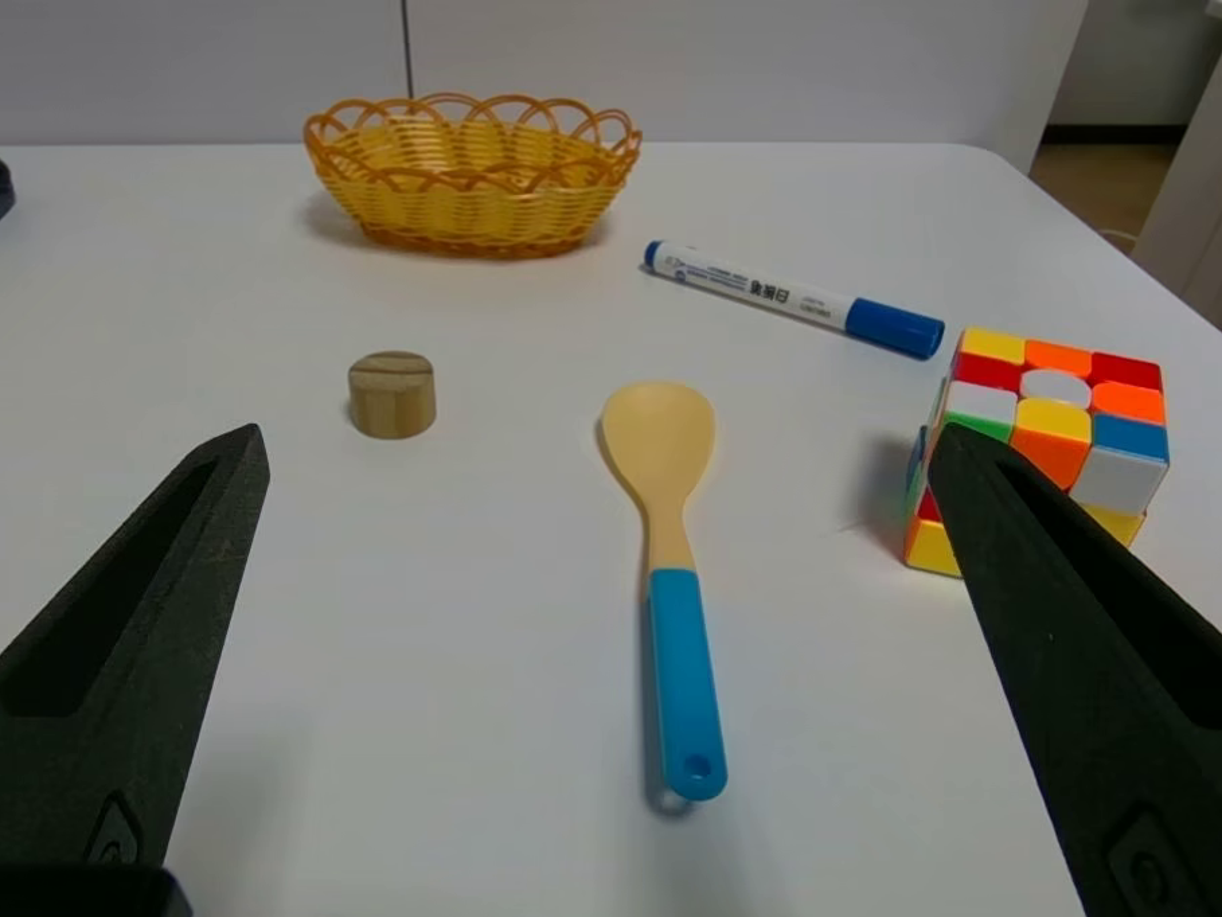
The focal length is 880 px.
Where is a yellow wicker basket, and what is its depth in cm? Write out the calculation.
Location: (473, 172)
Edges: (315, 172), (627, 179)
Apparent span = √((627 − 315)² + (179 − 172)²) = 312 px
Real span ≈ 16.6 cm
Depth = focal length × real span / apparent span = 880 × 16.6 / 312 = 46.8 cm
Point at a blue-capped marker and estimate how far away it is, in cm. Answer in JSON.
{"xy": [789, 297], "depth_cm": 39.6}
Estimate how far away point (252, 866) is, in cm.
20.5
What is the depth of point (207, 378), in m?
0.361
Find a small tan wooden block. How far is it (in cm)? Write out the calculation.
Location: (391, 393)
Edges: (392, 351), (392, 439)
Apparent span = 439 − 351 = 88 px
Real span ≈ 3.3 cm
Depth = focal length × real span / apparent span = 880 × 3.3 / 88 = 33.0 cm
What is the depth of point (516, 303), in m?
0.404
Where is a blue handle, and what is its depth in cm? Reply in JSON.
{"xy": [684, 672], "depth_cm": 22.3}
